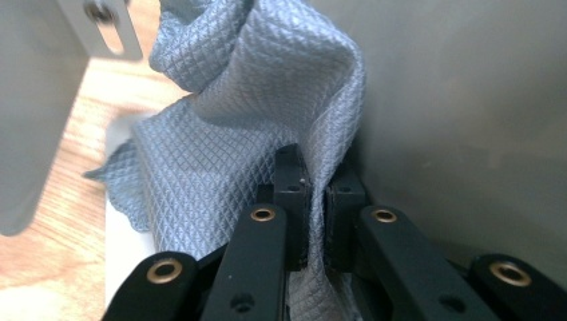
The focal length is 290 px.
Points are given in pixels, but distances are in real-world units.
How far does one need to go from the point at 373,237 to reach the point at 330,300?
2.8cm

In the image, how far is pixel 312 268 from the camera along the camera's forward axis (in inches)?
3.18

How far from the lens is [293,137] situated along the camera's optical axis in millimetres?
104

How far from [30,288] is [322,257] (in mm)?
101

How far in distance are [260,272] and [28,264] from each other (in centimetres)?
10.0

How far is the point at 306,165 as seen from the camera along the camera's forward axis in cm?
9.2

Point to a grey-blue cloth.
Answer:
[234, 134]

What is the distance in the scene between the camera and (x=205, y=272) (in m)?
0.065

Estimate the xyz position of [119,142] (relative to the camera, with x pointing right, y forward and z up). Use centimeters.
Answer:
(-7.3, 13.0, 0.8)

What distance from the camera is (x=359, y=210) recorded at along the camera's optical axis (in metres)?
0.076

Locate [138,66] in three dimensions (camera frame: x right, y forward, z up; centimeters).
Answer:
(-7.6, 15.2, 4.9)

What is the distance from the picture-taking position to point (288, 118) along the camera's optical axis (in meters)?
0.099

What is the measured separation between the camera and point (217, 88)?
3.84 inches

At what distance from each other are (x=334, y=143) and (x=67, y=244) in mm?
105

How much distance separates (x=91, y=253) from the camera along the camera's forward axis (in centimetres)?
10.7

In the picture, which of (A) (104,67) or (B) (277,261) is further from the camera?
(A) (104,67)

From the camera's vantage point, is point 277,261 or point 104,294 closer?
point 277,261
